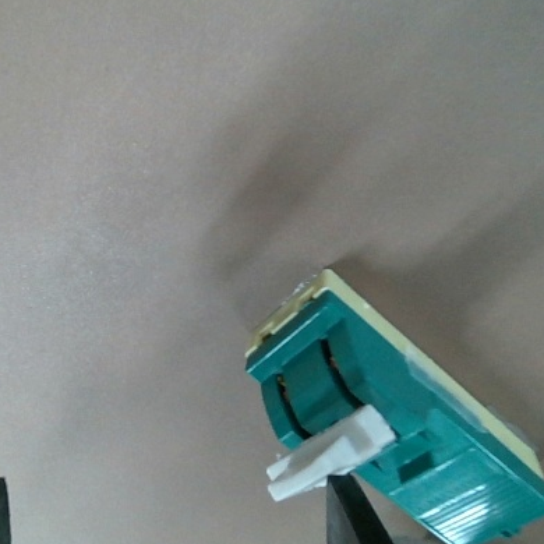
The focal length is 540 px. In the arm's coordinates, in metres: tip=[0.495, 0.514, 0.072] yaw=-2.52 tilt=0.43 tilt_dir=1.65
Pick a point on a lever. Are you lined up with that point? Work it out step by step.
Lever: at (327, 458)
Going straight down, the gripper lands at: (214, 352)
Error right in the picture: about 0.046 m
Error up in the picture: about 0.014 m (measured in the arm's xy plane; from this camera angle, the point appears below the landing spot)
Picture right, in the arm's axes = (cos(yaw), sin(yaw)) = (cos(-2.52), sin(-2.52)) = (-0.813, -0.582)
Picture up, in the arm's axes = (-sin(yaw), cos(yaw)) = (0.582, -0.813)
Move = error right * picture right + error up * picture up = 0.046 * (-0.813, -0.582) + 0.014 * (0.582, -0.813) = (-0.029, -0.038) m
Target = tip + move = (0.495, 0.514) + (-0.029, -0.038) = (0.466, 0.476) m
Length of the move = sqrt((-0.029)^2 + (-0.038)^2) = 0.048 m
Lined up (within 0.02 m)? 0.048 >= 0.02, so no
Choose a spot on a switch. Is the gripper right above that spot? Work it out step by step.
Switch: at (403, 412)
Going straight down, the gripper lands at: (214, 352)
Error right in the picture: about 0.069 m
Error up in the picture: about 0.016 m (measured in the arm's xy plane; from this camera angle, the point appears below the landing spot)
Picture right, in the arm's axes = (cos(yaw), sin(yaw)) = (cos(-2.52), sin(-2.52)) = (-0.813, -0.582)
Picture up, in the arm's axes = (-sin(yaw), cos(yaw)) = (0.582, -0.813)
Move = error right * picture right + error up * picture up = 0.069 * (-0.813, -0.582) + 0.016 * (0.582, -0.813) = (-0.047, -0.053) m
Target = tip + move = (0.495, 0.514) + (-0.047, -0.053) = (0.448, 0.461) m
Length of the move = sqrt((-0.047)^2 + (-0.053)^2) = 0.071 m
Lined up (within 0.02 m)? 0.071 >= 0.02, so no
